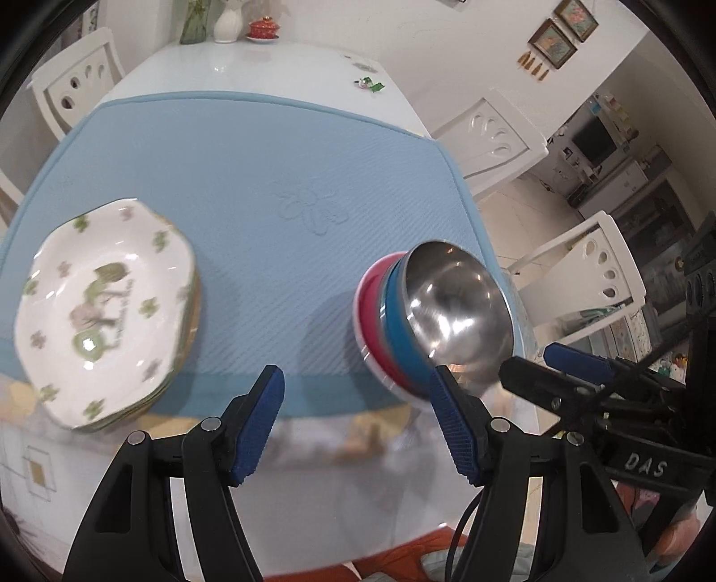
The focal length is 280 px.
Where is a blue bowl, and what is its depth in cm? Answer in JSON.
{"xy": [406, 354], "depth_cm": 15.6}
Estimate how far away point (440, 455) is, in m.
0.237
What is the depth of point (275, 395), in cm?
10.6
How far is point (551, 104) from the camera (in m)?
0.837
